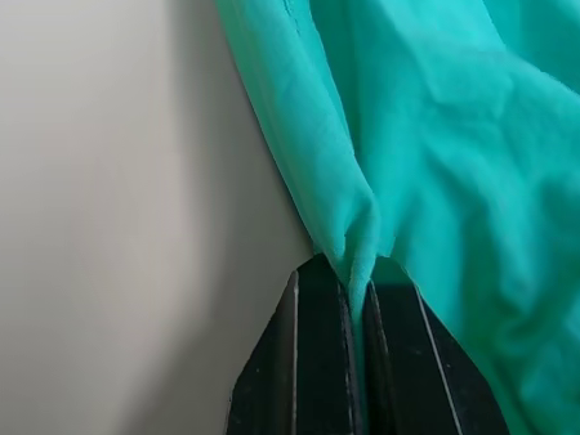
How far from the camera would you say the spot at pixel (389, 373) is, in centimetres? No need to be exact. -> Close to 6 cm.
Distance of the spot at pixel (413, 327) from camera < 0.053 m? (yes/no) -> no
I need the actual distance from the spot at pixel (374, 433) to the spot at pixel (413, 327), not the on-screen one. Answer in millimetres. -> It comes to 15 mm.
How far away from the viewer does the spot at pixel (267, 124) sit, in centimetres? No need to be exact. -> Looks like 11 cm.
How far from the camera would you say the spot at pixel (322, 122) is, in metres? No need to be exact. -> I'd estimate 0.09 m.
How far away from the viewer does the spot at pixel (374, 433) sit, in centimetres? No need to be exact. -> I'd say 6 cm.
